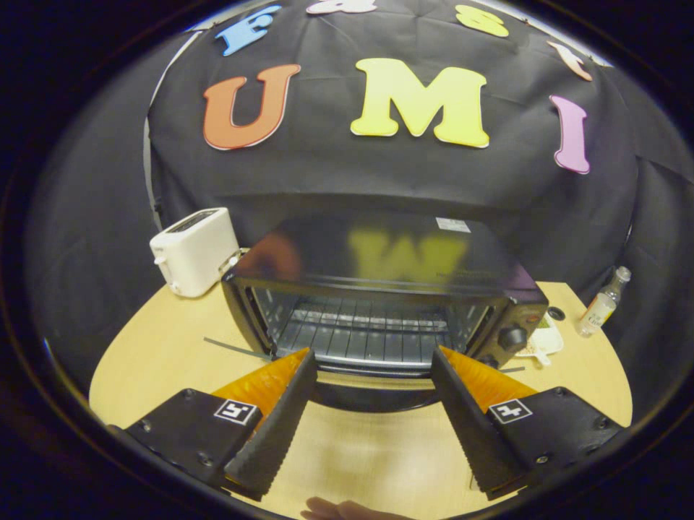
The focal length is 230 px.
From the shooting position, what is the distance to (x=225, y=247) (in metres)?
0.57

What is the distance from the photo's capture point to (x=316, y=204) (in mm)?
611

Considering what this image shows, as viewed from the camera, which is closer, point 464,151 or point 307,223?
point 307,223

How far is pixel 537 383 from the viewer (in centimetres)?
23.4

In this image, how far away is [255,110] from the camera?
0.49 metres

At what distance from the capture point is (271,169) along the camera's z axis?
1.907 feet

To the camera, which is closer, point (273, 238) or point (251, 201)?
point (273, 238)

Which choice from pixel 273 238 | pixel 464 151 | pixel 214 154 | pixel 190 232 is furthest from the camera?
pixel 214 154

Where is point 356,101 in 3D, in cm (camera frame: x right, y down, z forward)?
(0.7, -47.3, 46.6)

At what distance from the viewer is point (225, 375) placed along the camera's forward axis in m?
0.30

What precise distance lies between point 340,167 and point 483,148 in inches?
15.28

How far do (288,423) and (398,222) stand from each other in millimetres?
327

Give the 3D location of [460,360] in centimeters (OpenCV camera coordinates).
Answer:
(6.8, 7.1, 11.7)

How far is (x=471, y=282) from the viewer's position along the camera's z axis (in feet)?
0.67

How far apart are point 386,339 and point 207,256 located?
1.512 feet

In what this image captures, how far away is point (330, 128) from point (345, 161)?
11.5 centimetres

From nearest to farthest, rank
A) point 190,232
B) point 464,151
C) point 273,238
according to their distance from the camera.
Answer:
point 273,238 < point 190,232 < point 464,151

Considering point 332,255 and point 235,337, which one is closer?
point 332,255

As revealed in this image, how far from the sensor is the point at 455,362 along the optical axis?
11.6 centimetres

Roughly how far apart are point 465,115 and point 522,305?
0.57m

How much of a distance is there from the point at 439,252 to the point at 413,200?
0.35 m

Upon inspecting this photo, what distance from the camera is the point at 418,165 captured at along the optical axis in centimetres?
52.6

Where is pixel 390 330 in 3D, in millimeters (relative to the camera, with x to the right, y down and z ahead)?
(68, 131, 356)
